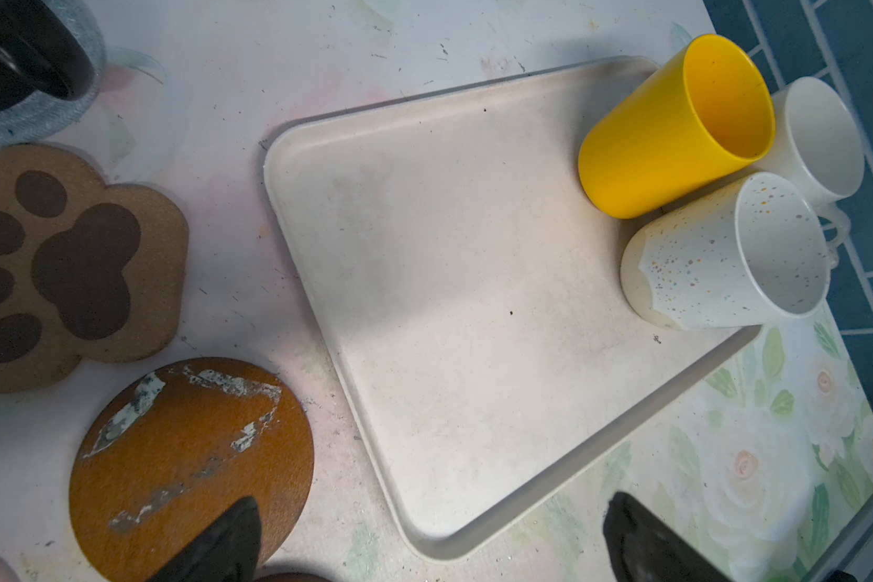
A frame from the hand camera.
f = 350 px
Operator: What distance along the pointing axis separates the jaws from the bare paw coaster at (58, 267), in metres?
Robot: 0.111 m
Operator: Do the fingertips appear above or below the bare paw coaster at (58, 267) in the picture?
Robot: Below
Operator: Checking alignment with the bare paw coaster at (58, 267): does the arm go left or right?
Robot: Left
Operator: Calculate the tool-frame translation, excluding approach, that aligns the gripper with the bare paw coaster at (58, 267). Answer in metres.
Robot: 0.190 m left, 0.023 m up
